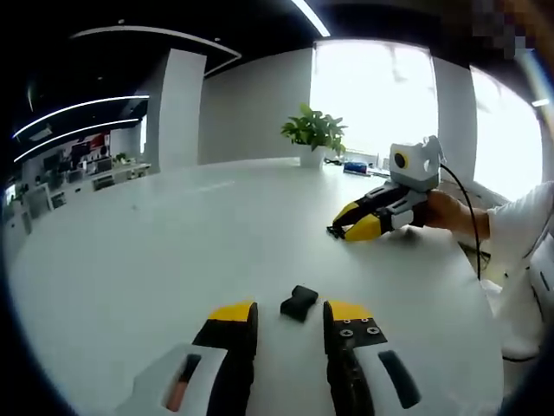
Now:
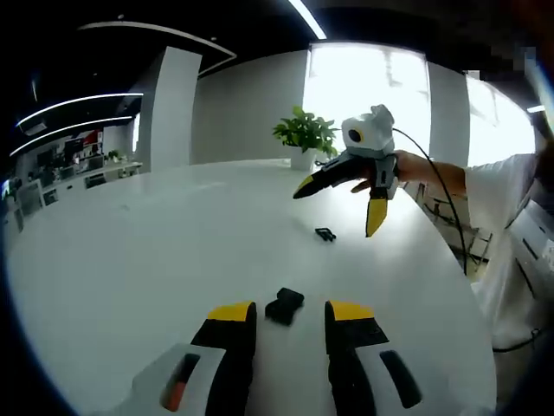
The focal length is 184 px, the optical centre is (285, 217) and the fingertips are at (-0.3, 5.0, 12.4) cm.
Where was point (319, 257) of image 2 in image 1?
[331, 256]
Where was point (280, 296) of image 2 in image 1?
[294, 294]
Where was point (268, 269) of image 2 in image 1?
[279, 268]
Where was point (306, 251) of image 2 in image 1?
[318, 250]
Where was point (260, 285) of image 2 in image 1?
[271, 284]
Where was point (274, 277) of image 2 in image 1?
[286, 276]
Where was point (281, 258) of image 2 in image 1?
[294, 257]
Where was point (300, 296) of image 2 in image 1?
[314, 294]
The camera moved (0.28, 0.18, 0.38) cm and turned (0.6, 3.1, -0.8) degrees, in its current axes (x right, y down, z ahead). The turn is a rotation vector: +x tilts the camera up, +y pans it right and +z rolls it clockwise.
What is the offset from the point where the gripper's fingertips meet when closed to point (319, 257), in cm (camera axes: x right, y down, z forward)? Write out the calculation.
Same point in image 1: (331, 256)
Lens distortion: small
Corrected for the turn = (331, 256) rotated by (-0.6, -3.1, 0.8) degrees = (320, 258)
Disparity in x = 320 - 319 = 1 px, too small to triangulate
Depth by eye ~ 19.7 cm
Right of the camera ~ 3.8 cm
Down from the camera ~ 4.4 cm
Offset = (right, down, depth) - fingertips = (3.8, 4.4, 19.7) - (-0.3, 5.0, 12.4) = (4.1, -0.6, 7.3) cm
Between the fingers? no
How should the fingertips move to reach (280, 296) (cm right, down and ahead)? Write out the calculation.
Same point in image 1: (294, 294)
Lens distortion: small
Corrected for the turn = (294, 294) rotated by (-0.6, -3.1, 0.8) degrees = (283, 296)
Disparity in x = 283 - 280 = 3 px, too small to triangulate
Depth by eye ~ 13.0 cm
Right of the camera ~ -0.4 cm
Down from the camera ~ 5.9 cm
Offset = (right, down, depth) - fingertips = (-0.4, 5.9, 13.0) - (-0.3, 5.0, 12.4) = (-0.1, 0.9, 0.6) cm
Between the fingers? maybe
